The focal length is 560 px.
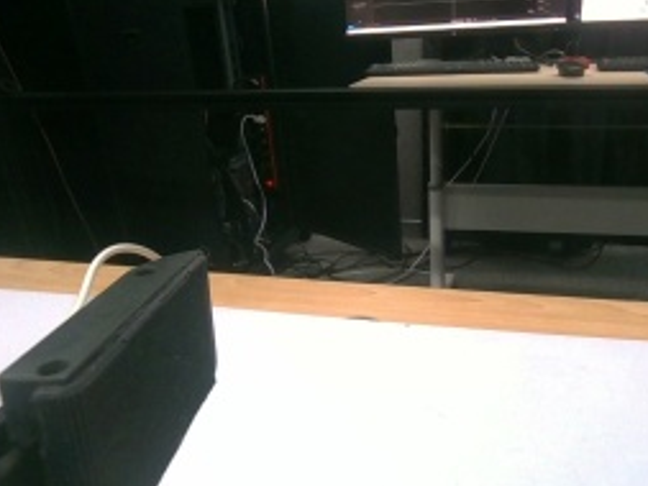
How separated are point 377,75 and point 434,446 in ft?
4.206

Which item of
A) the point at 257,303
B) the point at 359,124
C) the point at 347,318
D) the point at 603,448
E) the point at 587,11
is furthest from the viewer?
the point at 359,124

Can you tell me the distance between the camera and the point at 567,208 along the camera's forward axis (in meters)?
1.655

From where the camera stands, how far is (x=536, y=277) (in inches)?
77.22

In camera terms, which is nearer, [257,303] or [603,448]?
[603,448]

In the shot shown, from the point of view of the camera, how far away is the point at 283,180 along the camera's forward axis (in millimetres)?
2388

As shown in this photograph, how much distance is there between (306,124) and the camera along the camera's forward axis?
7.156ft

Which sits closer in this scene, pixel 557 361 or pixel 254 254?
pixel 557 361

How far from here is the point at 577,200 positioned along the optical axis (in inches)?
64.20

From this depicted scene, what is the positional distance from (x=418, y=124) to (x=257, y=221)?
697 mm

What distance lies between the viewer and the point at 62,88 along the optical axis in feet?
4.860

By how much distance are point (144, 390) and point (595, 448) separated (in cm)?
27.4

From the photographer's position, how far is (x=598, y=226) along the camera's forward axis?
5.386ft

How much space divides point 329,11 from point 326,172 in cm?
58.6

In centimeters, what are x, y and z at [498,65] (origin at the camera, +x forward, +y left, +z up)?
(136.8, -44.3, 45.2)

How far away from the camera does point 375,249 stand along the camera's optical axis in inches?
83.29

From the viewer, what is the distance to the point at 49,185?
62.48 inches

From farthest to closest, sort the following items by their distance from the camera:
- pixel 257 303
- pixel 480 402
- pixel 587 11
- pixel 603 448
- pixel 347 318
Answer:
1. pixel 587 11
2. pixel 257 303
3. pixel 347 318
4. pixel 480 402
5. pixel 603 448

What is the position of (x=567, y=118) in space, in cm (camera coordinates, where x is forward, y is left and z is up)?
(193.9, -88.8, 45.4)

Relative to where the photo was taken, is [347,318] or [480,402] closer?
[480,402]

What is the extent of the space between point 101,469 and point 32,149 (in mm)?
1669

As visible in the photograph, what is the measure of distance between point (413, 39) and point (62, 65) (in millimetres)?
1006

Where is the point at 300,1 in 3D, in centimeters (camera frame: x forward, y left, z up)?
(204.7, 7.9, 88.6)
